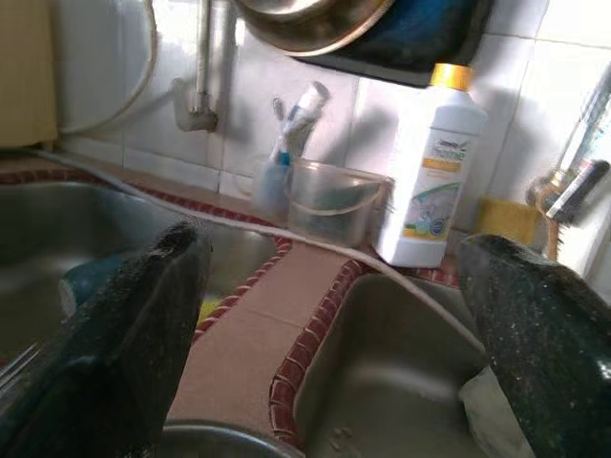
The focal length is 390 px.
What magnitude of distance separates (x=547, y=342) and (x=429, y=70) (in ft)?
1.413

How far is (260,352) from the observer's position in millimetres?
269

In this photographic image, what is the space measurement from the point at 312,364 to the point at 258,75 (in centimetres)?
40.8

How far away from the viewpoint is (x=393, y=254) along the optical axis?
43.9cm

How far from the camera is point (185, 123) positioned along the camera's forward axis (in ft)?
1.692

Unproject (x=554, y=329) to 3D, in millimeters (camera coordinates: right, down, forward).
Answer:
(43, 18, 66)

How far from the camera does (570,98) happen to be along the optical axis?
0.431m

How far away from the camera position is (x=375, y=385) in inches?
18.55

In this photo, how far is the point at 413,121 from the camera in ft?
1.351

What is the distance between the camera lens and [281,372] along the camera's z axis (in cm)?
25.3

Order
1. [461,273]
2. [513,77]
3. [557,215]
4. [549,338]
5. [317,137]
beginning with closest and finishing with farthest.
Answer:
[549,338]
[461,273]
[557,215]
[513,77]
[317,137]

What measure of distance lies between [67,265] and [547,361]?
657mm

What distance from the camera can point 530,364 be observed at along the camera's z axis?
72 millimetres

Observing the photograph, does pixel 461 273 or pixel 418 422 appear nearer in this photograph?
pixel 461 273

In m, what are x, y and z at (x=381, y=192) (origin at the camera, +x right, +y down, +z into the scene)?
(0.087, -0.037, 0.445)

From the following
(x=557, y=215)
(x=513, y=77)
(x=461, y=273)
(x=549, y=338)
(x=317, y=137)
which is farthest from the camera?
(x=317, y=137)

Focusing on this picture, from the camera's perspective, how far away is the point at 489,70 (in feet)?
1.473

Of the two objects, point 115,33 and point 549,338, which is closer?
point 549,338

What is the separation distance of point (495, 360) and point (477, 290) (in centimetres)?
1.6

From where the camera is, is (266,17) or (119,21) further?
(119,21)

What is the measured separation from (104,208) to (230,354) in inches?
16.24

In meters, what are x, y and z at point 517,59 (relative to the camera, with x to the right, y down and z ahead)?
(0.243, -0.188, 0.438)

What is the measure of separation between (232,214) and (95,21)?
0.381 metres
